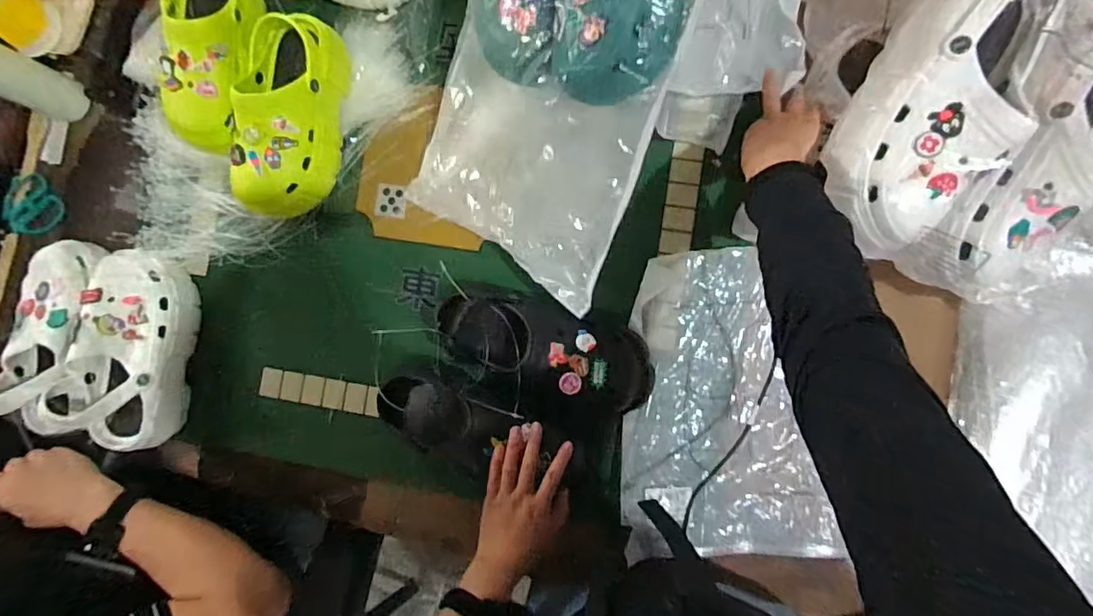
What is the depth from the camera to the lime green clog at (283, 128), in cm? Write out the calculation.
Edge pixels: (298, 12), (274, 218)
Actual size parallel to the image plane ≈ 26.8 cm
Size in pixels = √((298 − 274)² + (218 − 12)²) = 207 px
Focal length ≈ 540 px
Distance from the camera = focal length × actual size / size in pixels = 540 × 26.8 / 207 = 69.9 cm
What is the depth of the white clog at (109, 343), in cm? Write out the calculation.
Edge pixels: (184, 269), (94, 442)
Actual size parallel to the image plane ≈ 25.6 cm
Size in pixels = √((184 − 94)² + (442 − 269)²) = 195 px
Distance from the camera = focal length × actual size / size in pixels = 540 × 25.6 / 195 = 70.9 cm
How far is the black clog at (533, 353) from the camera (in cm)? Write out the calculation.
Edge pixels: (437, 313), (652, 390)
Actual size parallel to the image plane ≈ 27.3 cm
Size in pixels = √((652 − 437)² + (390 − 313)²) = 228 px
Distance from the camera = focal length × actual size / size in pixels = 540 × 27.3 / 228 = 64.7 cm
